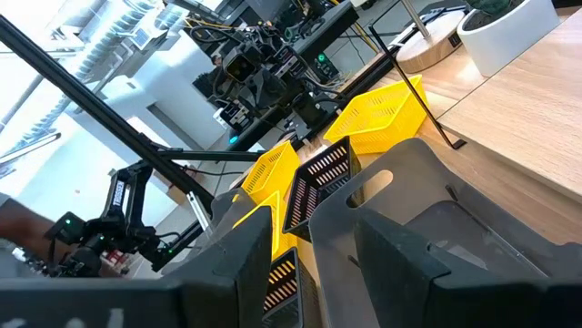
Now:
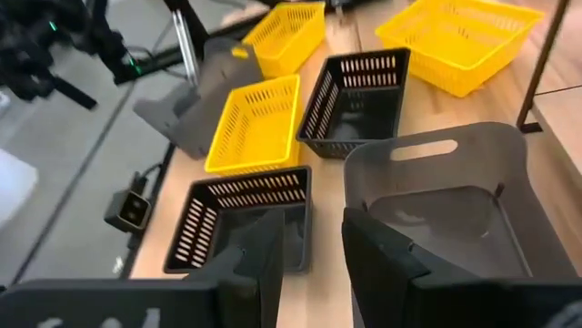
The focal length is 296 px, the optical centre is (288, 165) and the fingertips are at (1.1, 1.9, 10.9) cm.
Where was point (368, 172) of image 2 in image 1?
[338, 227]
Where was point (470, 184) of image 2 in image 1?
[431, 202]
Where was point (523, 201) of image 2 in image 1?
[470, 192]
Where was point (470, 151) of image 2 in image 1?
[404, 172]
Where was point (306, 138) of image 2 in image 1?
[289, 228]
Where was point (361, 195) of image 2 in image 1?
[343, 251]
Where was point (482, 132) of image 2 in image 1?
[399, 154]
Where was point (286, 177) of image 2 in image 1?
[282, 265]
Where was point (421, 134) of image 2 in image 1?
[359, 175]
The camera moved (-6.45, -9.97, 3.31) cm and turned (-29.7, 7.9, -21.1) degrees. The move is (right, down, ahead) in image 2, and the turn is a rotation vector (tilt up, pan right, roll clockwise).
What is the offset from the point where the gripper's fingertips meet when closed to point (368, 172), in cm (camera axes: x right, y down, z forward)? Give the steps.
Same point in image 1: (338, 227)
Lens distortion: small
With the camera's turn undone = (338, 227) rotated by (29.7, -7.9, 21.1) degrees = (300, 80)
Parallax in y = 80 − 172 = -92 px
Pixels from centre = 80 − 165 = -85 px
Depth = (focal length × move down − pixels from centre × move ahead) ÷ parallax = (296 × (-9.97) − (-85) × 3.31) ÷ (-92) = (-2951.12 − (-281.35)) ÷ (-92) = -2669.77 ÷ (-92) = 29.0 cm
Right of the camera = (x − centre x) × depth ÷ focal length = (368 − 288) × 29.0 ÷ 296 = 7.8 cm
Down from the camera = (y − centre y) × depth ÷ focal length = (172 − 165) × 29.0 ÷ 296 = 0.7 cm
Offset = (right, down, depth) − fingertips = (7.8, 0.7, 29.0) − (1.1, 1.9, 10.9) = (6.7, -1.2, 18.1) cm
Would closing now pinch that exact spot? no
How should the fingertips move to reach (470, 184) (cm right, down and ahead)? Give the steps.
Same point in image 1: (431, 202)
Lens distortion: small
With the camera's turn undone = (431, 202) rotated by (29.7, -7.9, 21.1) degrees = (393, 91)
Parallax in y = 91 − 184 = -93 px
Pixels from centre = 91 − 165 = -74 px
Depth = (focal length × move down − pixels from centre × move ahead) ÷ parallax = (296 × (-9.97) − (-74) × 3.31) ÷ (-93) = (-2951.12 − (-244.94)) ÷ (-93) = -2706.18 ÷ (-93) = 29.1 cm
Right of the camera ≈ 18.1 cm
Down from the camera ≈ 1.9 cm
Offset = (right, down, depth) − fingertips = (18.1, 1.9, 29.1) − (1.1, 1.9, 10.9) = (17.0, 0.0, 18.2) cm
Would closing now pinch that exact spot? no
